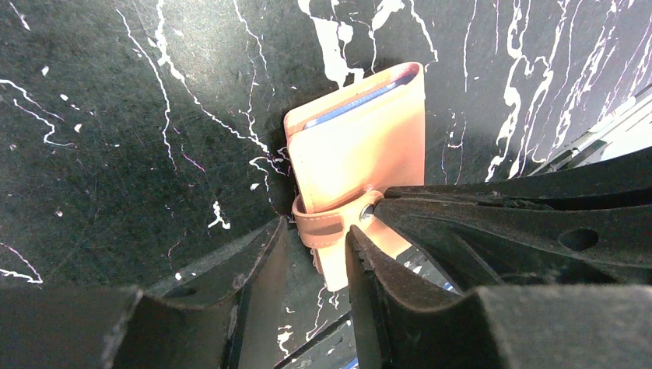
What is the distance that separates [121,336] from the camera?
3.2 cm

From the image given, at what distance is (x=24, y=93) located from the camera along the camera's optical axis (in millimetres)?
87

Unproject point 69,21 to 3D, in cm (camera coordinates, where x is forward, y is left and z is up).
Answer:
(8.6, 6.7, 4.3)

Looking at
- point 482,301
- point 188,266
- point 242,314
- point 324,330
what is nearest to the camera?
point 482,301

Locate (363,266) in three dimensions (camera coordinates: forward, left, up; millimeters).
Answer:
(93, -10, -23)

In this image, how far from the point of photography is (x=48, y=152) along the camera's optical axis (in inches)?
3.77

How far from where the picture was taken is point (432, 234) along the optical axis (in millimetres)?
146

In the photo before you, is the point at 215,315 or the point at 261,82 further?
the point at 261,82

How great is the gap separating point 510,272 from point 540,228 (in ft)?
0.077

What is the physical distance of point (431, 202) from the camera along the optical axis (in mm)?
142

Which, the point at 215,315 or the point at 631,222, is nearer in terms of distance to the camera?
the point at 215,315

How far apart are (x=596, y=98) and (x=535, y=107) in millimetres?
131

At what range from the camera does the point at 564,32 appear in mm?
243

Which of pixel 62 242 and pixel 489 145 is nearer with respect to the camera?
pixel 62 242

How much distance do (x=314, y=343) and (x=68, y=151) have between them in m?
0.201

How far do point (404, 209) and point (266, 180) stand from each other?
0.202 ft

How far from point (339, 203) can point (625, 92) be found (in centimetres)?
43.0

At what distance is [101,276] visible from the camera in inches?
4.79

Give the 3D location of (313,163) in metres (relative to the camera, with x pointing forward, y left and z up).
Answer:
(0.136, 0.005, 0.008)

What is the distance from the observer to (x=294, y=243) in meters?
0.177

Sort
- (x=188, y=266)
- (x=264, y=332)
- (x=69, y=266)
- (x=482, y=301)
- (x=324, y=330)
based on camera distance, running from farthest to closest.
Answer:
(x=324, y=330) > (x=188, y=266) > (x=69, y=266) > (x=264, y=332) > (x=482, y=301)

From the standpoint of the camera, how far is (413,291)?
0.073m

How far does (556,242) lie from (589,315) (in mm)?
87
